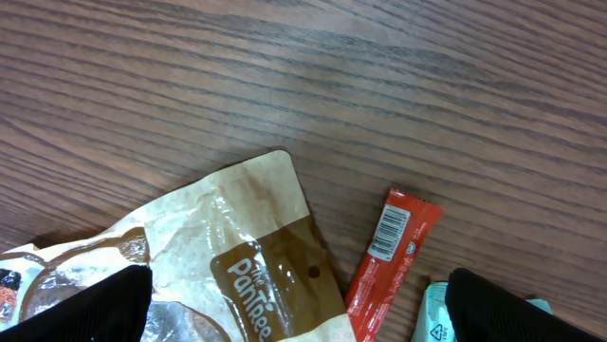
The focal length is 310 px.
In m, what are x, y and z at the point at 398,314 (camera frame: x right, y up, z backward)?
(0.065, -0.096, -0.203)

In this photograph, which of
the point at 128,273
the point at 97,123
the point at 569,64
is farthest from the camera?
the point at 97,123

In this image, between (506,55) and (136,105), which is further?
(136,105)

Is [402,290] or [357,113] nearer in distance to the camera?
[357,113]

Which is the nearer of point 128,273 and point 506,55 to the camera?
point 128,273

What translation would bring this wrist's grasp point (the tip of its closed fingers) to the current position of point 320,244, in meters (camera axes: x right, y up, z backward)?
(0.012, -0.011, -0.095)

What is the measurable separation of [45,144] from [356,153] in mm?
192

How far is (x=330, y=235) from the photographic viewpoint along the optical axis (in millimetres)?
192

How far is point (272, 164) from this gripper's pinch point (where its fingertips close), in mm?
95

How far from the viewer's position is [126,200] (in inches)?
7.74

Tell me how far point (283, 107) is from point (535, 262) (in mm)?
180

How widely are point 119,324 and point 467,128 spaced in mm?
179

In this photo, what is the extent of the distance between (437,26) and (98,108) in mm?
198

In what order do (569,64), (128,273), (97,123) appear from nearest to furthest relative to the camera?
(128,273) → (569,64) → (97,123)

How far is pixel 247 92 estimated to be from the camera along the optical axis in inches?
6.87

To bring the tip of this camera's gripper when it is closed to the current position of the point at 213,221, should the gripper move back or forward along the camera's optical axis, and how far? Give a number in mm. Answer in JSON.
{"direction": "forward", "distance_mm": 77}

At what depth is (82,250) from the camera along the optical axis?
186 mm

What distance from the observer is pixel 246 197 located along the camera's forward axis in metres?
0.175

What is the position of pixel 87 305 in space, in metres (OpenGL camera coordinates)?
(-0.048, -0.030, -0.068)

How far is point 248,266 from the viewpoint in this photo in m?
0.175

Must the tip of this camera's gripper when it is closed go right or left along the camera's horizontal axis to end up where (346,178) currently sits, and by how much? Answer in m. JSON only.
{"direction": "right", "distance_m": 0.027}

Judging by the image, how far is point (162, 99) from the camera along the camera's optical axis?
179 mm

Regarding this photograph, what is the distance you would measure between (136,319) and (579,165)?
0.226 meters

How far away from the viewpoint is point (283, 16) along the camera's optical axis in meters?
0.164

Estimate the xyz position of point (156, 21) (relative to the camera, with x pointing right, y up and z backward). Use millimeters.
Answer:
(-80, 82, -168)

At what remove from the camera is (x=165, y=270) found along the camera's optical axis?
0.596 ft

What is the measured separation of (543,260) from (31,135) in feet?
1.070
